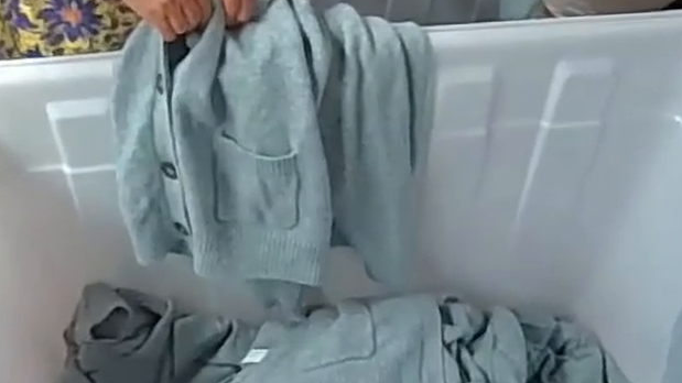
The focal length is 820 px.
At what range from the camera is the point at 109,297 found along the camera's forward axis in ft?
3.756

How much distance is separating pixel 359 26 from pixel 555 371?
672 mm

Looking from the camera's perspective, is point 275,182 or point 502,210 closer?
point 275,182

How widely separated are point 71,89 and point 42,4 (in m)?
0.124

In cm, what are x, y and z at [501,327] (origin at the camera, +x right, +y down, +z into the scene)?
(23.4, 19.7, 119.8)

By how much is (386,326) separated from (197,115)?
1.359ft

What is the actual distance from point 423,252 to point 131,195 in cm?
44.9

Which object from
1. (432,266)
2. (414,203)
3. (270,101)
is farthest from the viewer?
(432,266)

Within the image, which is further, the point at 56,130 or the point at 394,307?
the point at 394,307

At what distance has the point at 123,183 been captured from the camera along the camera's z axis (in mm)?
958

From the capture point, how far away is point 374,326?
111.1 centimetres

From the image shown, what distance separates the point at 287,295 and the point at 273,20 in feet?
1.467

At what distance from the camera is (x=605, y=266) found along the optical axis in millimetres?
1245

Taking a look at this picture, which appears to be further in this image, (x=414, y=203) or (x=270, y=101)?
(x=414, y=203)

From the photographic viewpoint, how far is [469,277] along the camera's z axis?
1.272m

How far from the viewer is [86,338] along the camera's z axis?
44.71 inches

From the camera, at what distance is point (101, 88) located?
2.978 feet

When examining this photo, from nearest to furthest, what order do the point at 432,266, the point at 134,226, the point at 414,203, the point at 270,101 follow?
1. the point at 270,101
2. the point at 134,226
3. the point at 414,203
4. the point at 432,266

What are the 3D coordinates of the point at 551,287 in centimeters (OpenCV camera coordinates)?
(33.5, 15.4, 131.3)

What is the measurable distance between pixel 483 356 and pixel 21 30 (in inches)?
29.30

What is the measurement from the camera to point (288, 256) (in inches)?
39.90

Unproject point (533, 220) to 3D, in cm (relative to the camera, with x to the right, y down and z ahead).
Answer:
(28.3, 4.3, 120.6)

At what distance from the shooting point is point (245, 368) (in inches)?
44.57
